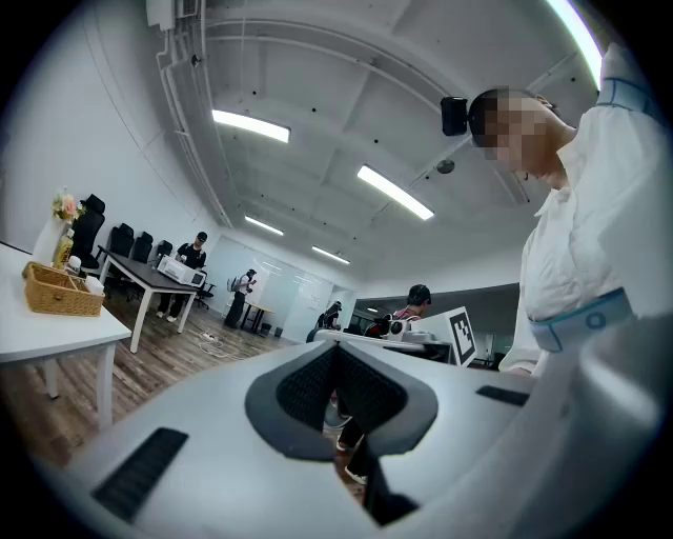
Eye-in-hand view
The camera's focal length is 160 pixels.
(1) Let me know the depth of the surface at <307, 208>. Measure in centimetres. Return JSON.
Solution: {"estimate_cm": 436.1}
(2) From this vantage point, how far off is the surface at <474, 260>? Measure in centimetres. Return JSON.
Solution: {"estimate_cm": 231.4}
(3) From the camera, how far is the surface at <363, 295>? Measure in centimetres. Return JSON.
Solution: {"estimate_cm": 541.0}
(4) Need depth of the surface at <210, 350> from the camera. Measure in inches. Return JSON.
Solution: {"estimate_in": 71.9}
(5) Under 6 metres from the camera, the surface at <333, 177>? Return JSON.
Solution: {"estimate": true}
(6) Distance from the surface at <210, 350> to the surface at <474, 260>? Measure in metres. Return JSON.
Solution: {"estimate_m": 4.546}
